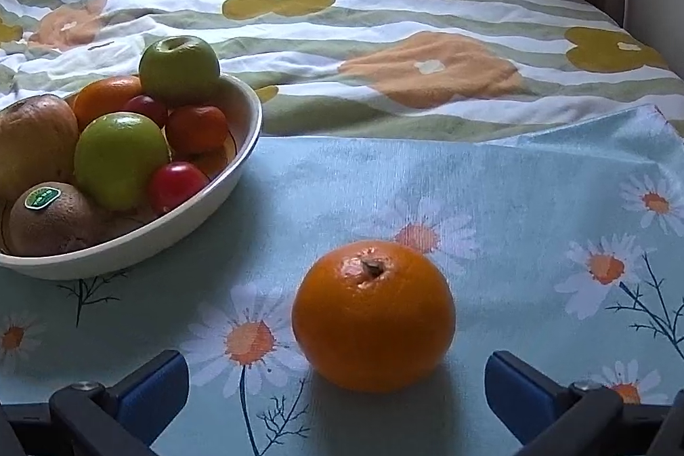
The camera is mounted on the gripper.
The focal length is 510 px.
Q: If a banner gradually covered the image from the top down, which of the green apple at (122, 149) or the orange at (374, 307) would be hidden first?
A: the green apple
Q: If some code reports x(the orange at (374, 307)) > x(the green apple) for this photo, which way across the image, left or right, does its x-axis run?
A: right
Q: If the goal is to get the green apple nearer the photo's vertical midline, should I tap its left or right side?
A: left
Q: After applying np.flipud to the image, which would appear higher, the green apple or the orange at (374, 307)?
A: the orange
